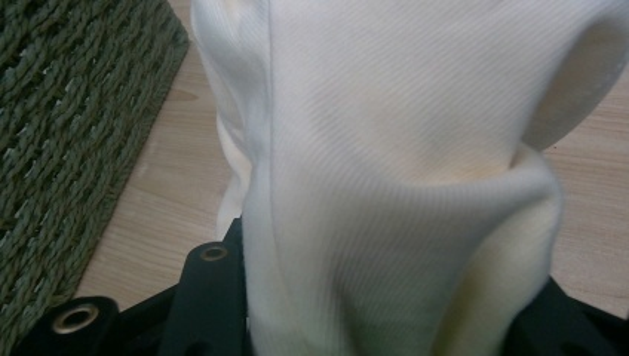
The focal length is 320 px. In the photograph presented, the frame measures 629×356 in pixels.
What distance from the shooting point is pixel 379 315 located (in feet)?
0.197

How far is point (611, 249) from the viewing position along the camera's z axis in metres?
0.138

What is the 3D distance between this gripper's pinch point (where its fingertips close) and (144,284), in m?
0.109

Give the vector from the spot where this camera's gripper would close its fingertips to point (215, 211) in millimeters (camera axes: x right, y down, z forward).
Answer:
(-59, 11, 52)

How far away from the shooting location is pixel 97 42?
0.139 metres

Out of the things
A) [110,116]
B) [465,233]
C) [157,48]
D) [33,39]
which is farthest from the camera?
[157,48]

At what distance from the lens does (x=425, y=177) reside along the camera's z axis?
0.052 meters

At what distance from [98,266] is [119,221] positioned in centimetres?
2.3

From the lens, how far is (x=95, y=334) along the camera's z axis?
2.21 inches

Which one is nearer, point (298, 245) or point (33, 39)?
point (298, 245)

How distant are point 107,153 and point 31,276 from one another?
6.0cm

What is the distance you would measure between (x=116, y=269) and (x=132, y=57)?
106 mm

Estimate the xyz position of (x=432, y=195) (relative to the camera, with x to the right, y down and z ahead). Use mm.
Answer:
(19, 3, 51)

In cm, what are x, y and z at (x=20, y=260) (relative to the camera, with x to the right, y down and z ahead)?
(-11.5, 3.3, 12.6)

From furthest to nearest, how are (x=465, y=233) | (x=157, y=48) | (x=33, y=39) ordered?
(x=157, y=48) → (x=33, y=39) → (x=465, y=233)

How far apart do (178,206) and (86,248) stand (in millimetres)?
46

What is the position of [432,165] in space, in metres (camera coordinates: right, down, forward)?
(0.019, -0.002, 0.052)

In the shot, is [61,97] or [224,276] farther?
[61,97]

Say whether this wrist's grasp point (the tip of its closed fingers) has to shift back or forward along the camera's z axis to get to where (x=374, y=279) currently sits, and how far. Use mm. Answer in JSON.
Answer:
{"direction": "back", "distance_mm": 56}

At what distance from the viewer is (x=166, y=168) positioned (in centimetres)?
17.6

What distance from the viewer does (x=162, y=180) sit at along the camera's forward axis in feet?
0.570

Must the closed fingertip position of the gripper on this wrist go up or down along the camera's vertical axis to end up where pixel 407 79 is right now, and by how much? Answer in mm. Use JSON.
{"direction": "up", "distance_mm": 22}

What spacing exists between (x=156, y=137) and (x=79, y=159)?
47 mm

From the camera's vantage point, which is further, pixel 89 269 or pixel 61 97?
pixel 89 269

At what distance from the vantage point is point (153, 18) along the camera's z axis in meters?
0.170

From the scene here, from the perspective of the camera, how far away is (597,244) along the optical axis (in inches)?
5.47

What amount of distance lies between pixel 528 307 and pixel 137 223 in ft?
0.556
